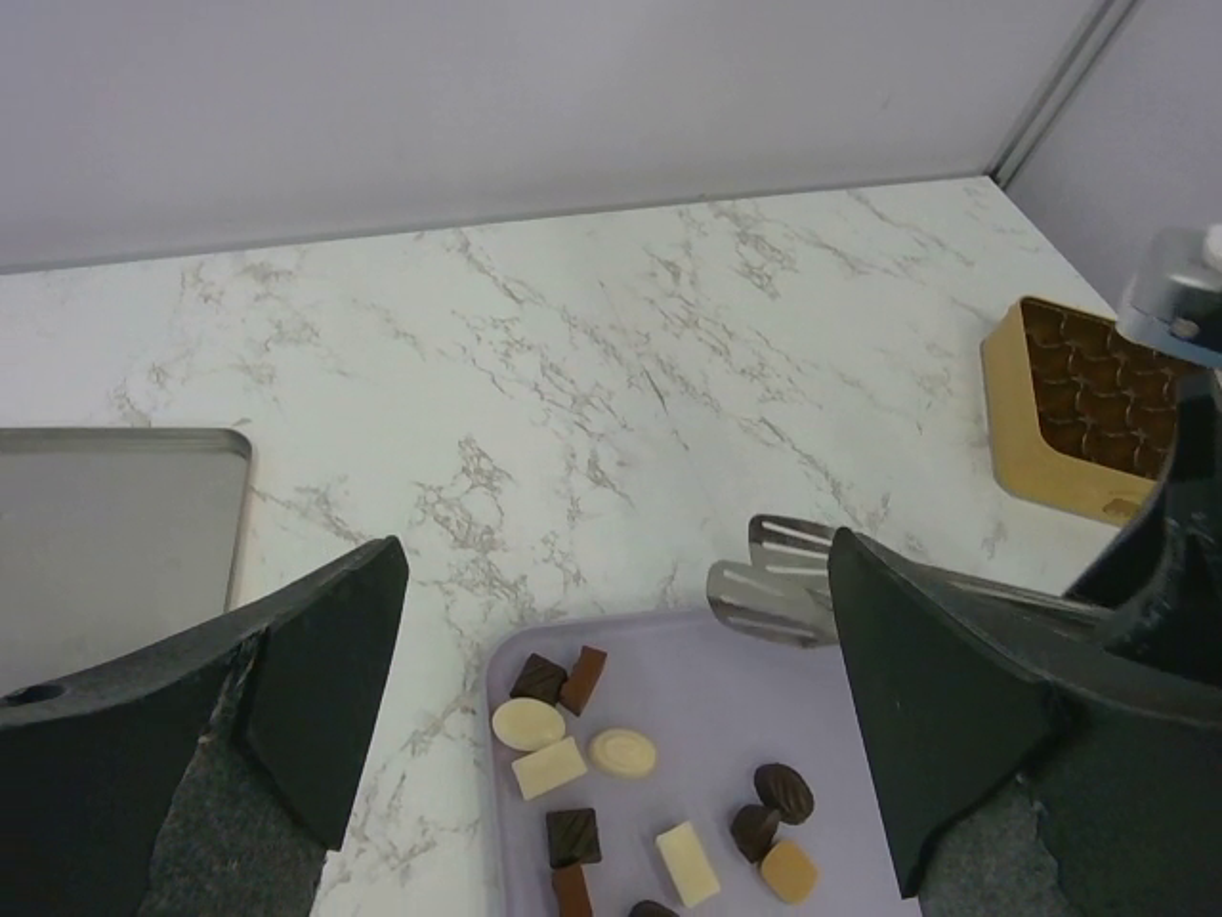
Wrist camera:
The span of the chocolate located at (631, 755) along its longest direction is 0.038 m.
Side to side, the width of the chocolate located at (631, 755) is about 0.025 m.
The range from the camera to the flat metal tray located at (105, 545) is 0.441 m.
